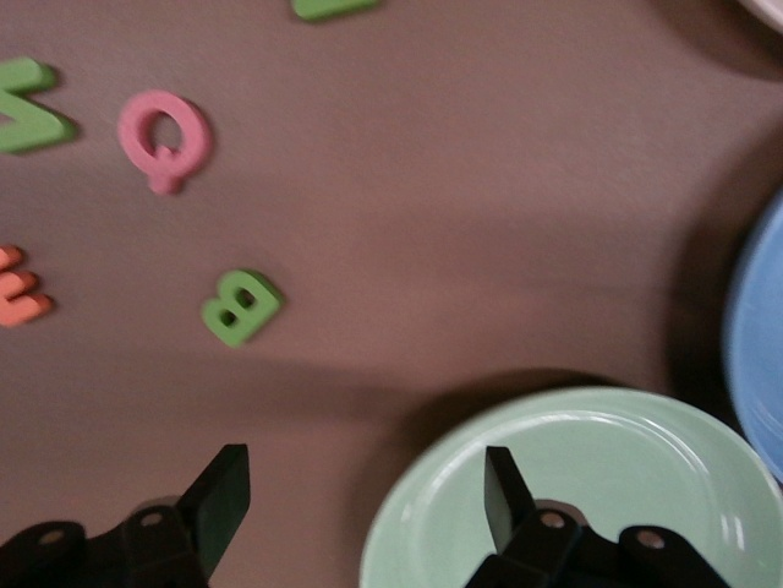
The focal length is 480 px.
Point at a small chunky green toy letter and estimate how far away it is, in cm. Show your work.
Location: (248, 300)
Opposite edges: (212, 331), (265, 278)
Size in pixels = √((265 − 212)² + (331 − 278)²) = 75 px
Real size ≈ 3.3 cm
Distance from the camera = focal length × real size / size in pixels = 480 × 3.3 / 75 = 21.1 cm
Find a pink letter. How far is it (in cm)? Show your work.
Location: (166, 165)
Opposite edges: (132, 161), (198, 112)
Size in pixels = √((198 − 132)² + (161 − 112)²) = 82 px
Real size ≈ 3.3 cm
Distance from the camera = focal length × real size / size in pixels = 480 × 3.3 / 82 = 19.3 cm
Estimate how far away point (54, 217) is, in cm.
20.0
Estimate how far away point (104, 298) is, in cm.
20.9
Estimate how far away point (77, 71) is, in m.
0.187
